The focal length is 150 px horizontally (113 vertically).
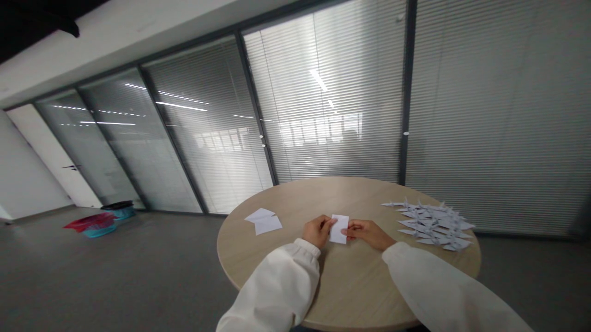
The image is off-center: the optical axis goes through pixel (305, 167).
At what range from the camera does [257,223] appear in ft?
1.752

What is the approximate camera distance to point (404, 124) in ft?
3.371

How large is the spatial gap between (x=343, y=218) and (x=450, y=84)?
124.6 centimetres

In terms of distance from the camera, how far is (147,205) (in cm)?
239.5

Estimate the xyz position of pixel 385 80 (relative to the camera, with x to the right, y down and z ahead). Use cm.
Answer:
(52.8, -76.1, 97.4)

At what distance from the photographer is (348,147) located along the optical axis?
1.387 metres

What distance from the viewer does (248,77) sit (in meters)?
1.150

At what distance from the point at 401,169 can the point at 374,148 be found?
0.305m

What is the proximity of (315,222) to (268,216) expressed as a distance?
10.98 inches

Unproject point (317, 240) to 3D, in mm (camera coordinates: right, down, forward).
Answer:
(27, 225, 339)

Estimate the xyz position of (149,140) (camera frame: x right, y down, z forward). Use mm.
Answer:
(-2069, -454, 1944)

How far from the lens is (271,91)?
3.894 feet

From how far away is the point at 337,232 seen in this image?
14.98 inches

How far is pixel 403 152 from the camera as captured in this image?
106.9cm

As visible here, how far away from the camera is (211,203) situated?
206.6 cm

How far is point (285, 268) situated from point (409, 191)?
2.103 ft
